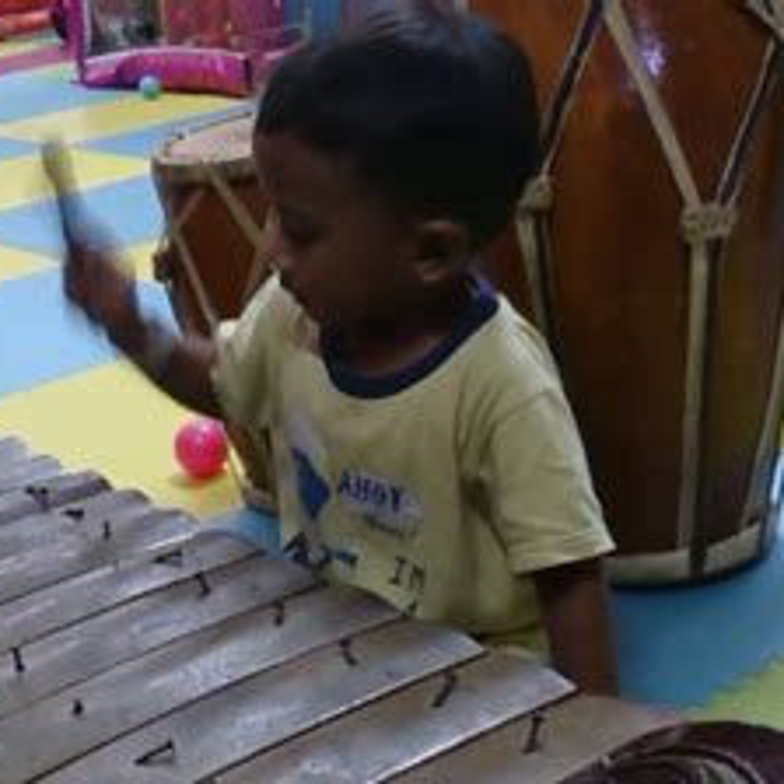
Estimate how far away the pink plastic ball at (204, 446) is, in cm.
223.8
